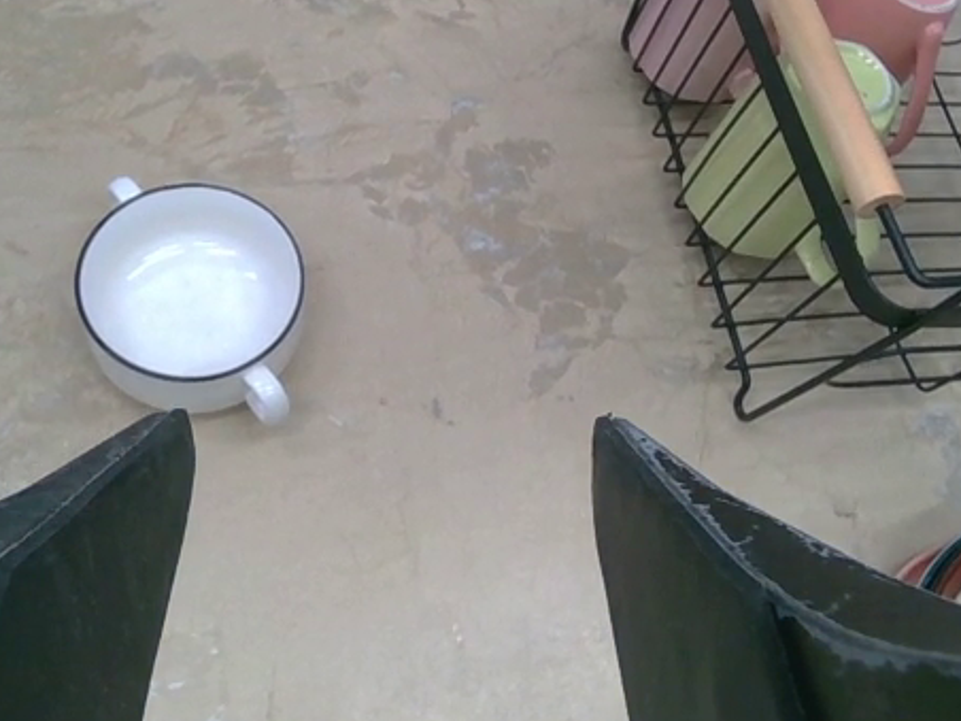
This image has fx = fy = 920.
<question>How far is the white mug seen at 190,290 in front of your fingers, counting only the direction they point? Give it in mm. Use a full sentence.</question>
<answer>Counting only the direction the gripper points, the white mug seen at 190,290 is ahead of the jaw tips by 231 mm.</answer>
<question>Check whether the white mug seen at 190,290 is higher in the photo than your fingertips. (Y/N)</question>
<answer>Y.</answer>
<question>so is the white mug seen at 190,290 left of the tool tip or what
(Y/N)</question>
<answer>Y.</answer>
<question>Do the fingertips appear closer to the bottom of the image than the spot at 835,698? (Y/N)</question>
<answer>N.</answer>
